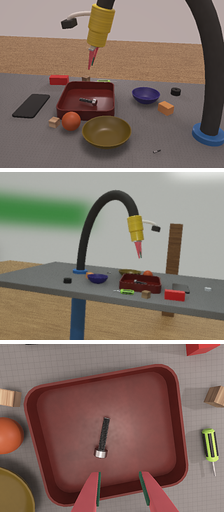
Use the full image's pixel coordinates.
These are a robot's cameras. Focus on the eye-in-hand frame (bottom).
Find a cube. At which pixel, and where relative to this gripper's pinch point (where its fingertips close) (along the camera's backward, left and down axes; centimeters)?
(215, 397), offset (-11.1, -15.9, -9.0)

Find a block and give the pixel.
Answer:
(10,398)

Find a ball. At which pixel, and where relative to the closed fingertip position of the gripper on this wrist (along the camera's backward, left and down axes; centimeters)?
(10, 435), offset (-8.5, 15.2, -3.0)

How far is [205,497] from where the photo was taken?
12.06 inches

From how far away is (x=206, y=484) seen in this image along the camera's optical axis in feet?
0.993

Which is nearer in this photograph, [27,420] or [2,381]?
[27,420]

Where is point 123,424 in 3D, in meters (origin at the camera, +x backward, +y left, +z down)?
(-0.276, -0.020, -0.005)

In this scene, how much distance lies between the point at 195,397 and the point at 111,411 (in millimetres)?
150

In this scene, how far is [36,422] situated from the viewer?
0.835 feet

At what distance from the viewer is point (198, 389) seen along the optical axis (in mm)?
277

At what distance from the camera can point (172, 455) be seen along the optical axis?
11.34 inches

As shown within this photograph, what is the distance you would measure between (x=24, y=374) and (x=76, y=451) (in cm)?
15.3

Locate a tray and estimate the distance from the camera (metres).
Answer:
(130,436), 0.279 metres

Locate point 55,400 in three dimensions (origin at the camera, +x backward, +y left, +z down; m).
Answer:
(-0.265, 0.095, -0.045)

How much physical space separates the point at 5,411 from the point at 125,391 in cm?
20.5

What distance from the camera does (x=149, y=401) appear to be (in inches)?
10.73

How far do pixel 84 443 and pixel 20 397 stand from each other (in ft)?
0.426

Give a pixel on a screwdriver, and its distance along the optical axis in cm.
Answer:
[210,446], 27.2 cm

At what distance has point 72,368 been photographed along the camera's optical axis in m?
0.262

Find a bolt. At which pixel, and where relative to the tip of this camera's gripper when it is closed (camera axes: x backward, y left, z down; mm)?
(101, 449), offset (-122, 25, -6)

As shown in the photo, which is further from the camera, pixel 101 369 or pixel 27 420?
pixel 101 369

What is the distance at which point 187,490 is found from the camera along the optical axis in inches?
11.90

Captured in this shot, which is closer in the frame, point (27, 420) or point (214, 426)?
point (27, 420)
